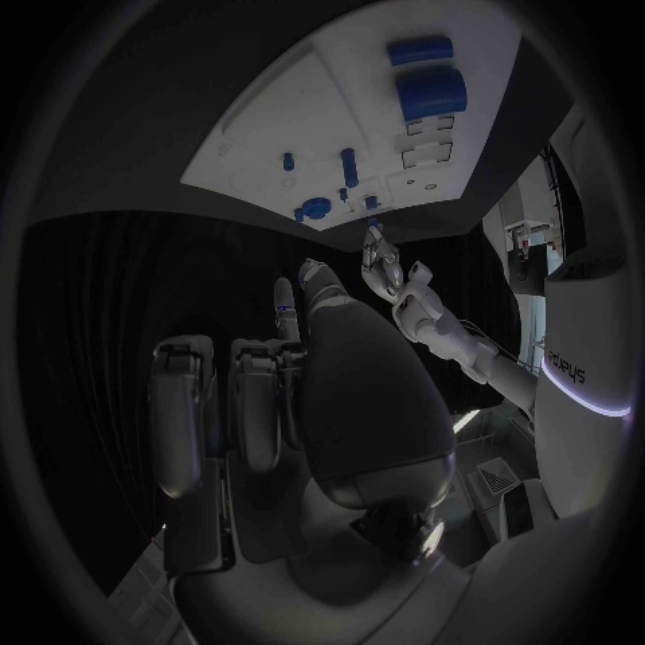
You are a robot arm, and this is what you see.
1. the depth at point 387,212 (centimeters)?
About 46.6 cm.
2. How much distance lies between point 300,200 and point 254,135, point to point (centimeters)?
It's about 20.0 cm.
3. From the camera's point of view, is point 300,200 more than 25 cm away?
yes
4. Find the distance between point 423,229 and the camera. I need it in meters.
I'd say 0.618 m.
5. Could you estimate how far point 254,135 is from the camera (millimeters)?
That's 143 mm.
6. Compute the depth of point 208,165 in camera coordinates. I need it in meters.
Close to 0.180 m.
